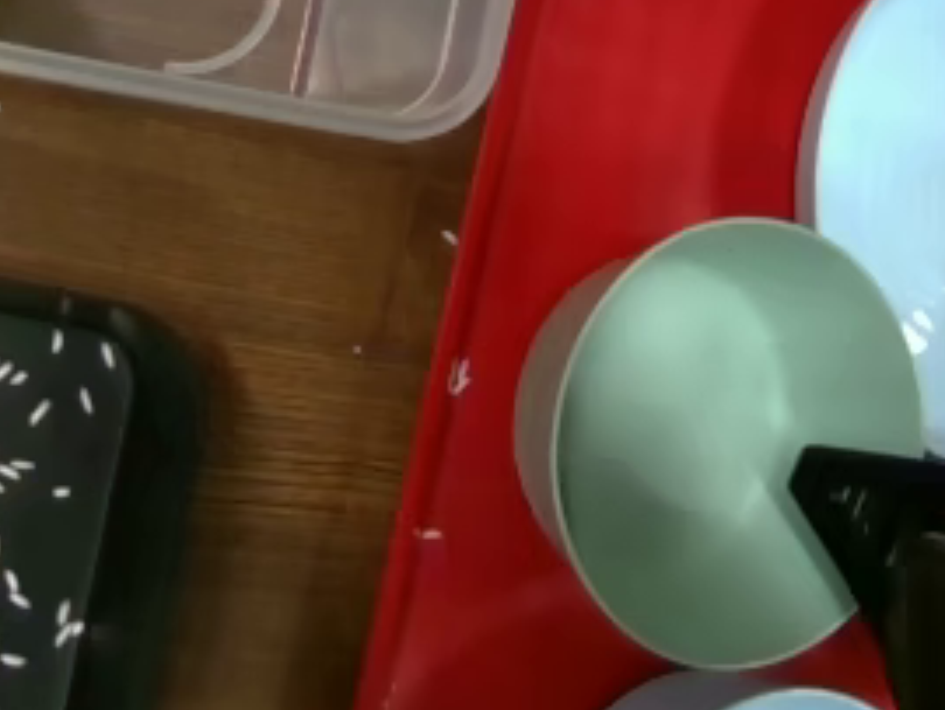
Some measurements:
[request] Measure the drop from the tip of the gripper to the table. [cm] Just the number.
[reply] 20.7
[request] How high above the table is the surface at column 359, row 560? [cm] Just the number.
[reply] 0.0
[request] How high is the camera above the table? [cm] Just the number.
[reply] 29.8
